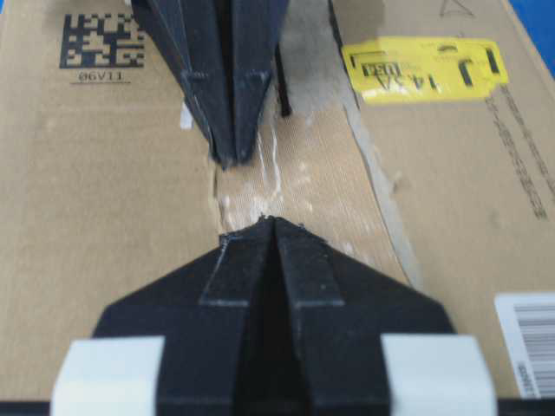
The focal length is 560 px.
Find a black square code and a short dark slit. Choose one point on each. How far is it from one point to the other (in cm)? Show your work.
Black square code: at (96, 42), depth ≈ 21.2 cm
Short dark slit: at (284, 90), depth ≈ 19.9 cm
Offset in the image plane ≈ 7.3 cm
Depth offset = 21.2 − 19.9 = 1.3 cm
Total distance = √(offset in the image plane² + depth offset²) = √(7.3² + 1.3²) = 7.4 cm
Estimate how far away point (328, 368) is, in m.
0.081
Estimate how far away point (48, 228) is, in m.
0.174
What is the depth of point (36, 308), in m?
0.162
